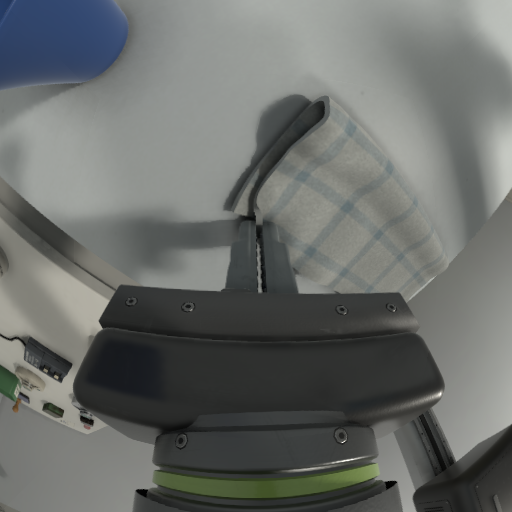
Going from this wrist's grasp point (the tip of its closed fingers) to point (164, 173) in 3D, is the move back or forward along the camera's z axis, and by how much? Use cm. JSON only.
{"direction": "back", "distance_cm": 2.8}

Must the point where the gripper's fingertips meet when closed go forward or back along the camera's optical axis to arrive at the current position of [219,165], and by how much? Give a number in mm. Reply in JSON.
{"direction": "back", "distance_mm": 26}

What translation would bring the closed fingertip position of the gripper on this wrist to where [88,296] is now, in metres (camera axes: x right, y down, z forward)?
(-0.206, 0.065, 0.065)

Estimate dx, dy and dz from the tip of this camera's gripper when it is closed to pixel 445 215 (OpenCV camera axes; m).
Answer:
(0.195, -0.026, 0.018)

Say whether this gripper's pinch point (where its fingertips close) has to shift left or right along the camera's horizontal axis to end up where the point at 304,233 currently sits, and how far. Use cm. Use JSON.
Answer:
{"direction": "right", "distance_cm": 3.3}

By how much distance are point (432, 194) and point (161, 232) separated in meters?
0.235

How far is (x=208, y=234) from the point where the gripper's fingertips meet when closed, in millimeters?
35

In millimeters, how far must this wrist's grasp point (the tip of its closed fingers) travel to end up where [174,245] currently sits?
62

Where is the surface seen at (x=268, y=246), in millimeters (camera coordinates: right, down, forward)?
(7, -5, 130)

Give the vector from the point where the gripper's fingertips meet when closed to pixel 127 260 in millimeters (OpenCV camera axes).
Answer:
(-104, 19, 2)

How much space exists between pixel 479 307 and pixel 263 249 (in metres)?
2.066

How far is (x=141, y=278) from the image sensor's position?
0.177 metres

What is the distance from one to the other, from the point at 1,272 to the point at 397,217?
0.443 metres

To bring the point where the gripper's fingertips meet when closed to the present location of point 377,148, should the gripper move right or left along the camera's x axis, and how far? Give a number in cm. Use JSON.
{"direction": "right", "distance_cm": 7.6}

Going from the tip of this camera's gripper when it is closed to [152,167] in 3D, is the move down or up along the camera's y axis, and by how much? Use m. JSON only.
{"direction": "up", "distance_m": 0.041}

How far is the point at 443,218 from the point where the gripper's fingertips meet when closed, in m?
0.195

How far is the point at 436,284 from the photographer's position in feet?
5.217

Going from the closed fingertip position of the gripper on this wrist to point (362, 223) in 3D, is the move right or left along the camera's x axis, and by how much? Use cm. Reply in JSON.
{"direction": "right", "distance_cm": 7.9}

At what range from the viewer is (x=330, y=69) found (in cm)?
10.8

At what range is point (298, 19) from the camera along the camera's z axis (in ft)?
0.286
